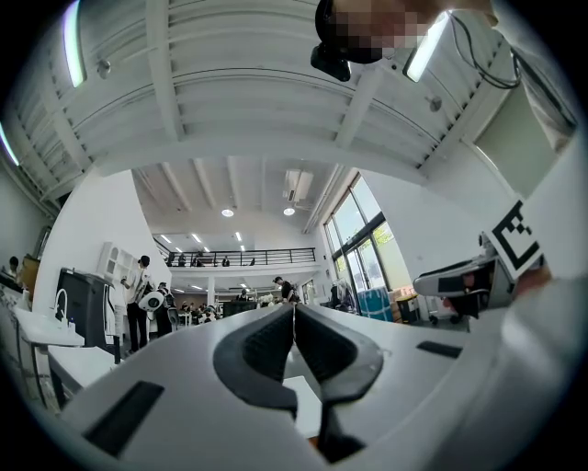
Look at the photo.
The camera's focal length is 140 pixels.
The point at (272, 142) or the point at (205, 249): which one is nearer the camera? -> The point at (272, 142).
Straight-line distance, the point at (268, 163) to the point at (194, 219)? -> About 16.1 feet.
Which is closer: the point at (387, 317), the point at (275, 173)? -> The point at (387, 317).
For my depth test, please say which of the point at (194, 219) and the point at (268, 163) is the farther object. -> The point at (194, 219).
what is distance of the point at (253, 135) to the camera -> About 4.3 feet.
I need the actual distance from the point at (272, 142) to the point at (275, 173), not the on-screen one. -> About 14.5 feet.
